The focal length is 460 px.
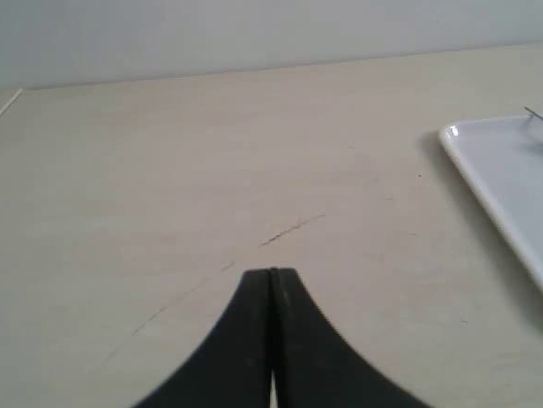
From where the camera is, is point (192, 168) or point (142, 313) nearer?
point (142, 313)

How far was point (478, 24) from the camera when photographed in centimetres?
64.7

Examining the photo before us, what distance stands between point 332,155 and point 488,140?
15.5cm

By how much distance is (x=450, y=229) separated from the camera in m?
0.375

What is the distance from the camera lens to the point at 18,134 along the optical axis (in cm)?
57.2

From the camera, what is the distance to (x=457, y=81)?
1.917ft

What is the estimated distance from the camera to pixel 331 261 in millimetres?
359

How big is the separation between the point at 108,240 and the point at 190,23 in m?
0.370

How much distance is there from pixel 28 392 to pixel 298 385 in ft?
0.947

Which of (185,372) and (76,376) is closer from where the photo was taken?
(185,372)

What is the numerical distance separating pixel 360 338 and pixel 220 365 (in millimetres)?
247

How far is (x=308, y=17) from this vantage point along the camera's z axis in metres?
0.635

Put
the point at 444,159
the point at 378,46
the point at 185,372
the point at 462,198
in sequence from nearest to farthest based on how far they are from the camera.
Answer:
the point at 185,372
the point at 462,198
the point at 444,159
the point at 378,46

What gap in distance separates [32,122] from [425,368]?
1.803ft

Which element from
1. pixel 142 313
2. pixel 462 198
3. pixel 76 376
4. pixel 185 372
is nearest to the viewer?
pixel 185 372

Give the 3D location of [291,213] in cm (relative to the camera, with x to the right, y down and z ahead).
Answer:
(1.7, 0.9, 40.7)

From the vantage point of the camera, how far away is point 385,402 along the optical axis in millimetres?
64

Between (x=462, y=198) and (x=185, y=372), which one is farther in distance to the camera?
(x=462, y=198)

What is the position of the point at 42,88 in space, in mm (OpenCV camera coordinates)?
(-345, -174, 686)

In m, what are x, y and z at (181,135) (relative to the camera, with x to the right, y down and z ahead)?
(-0.106, -0.081, 0.535)

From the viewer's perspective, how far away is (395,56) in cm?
66.5

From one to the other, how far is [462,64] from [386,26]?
0.116 metres

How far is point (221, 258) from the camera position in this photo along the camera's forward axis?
0.371 meters
